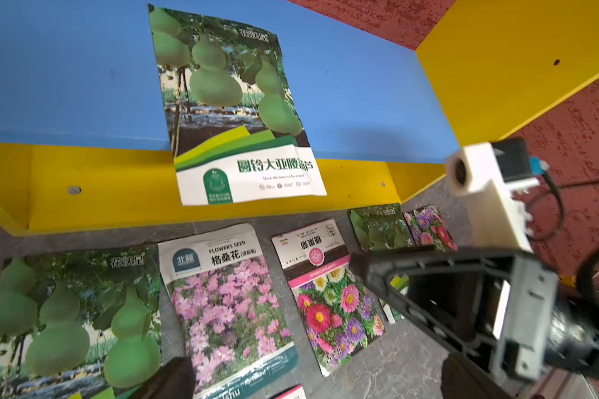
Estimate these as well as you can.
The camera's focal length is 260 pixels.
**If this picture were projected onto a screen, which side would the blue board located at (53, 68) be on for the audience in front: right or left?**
left

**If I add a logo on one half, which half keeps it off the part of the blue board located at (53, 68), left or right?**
right

